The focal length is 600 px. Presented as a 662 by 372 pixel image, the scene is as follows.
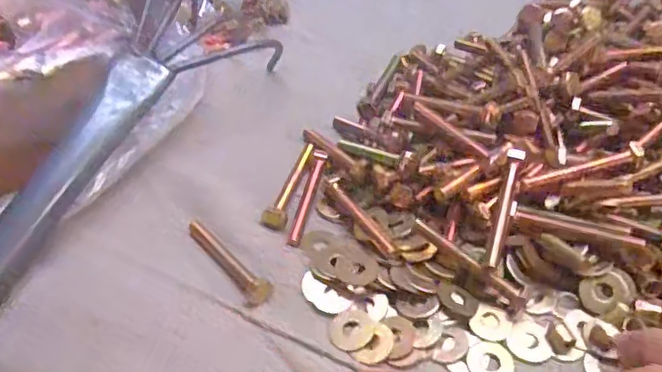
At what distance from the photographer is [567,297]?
0.973 feet

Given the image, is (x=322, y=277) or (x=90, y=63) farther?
(x=90, y=63)

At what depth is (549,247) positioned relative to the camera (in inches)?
11.83

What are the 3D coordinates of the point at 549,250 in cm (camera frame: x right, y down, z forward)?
(10.9, 3.2, 30.0)

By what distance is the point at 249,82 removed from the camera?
428 millimetres

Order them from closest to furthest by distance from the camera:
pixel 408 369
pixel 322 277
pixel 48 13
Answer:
pixel 408 369 → pixel 322 277 → pixel 48 13

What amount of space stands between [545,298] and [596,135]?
10.5 centimetres

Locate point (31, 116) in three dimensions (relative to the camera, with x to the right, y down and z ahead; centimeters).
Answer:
(-17.0, -4.0, 34.1)

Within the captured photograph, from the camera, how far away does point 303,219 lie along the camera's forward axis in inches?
13.21

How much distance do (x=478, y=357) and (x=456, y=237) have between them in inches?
2.49

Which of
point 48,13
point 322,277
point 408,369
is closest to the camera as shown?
point 408,369

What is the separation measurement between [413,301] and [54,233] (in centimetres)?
18.7

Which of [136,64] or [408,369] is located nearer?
[408,369]

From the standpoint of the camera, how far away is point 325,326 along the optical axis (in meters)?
0.29

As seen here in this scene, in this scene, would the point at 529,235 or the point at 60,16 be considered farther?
the point at 60,16

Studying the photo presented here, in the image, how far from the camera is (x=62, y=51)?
337mm

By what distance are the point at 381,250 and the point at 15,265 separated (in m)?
0.18

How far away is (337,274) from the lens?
11.88 inches

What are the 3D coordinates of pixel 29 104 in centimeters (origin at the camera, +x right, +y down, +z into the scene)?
(-17.0, -4.6, 33.8)

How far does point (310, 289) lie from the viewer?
0.983 feet

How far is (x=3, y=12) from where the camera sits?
33.2cm

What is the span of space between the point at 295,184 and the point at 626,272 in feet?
0.59
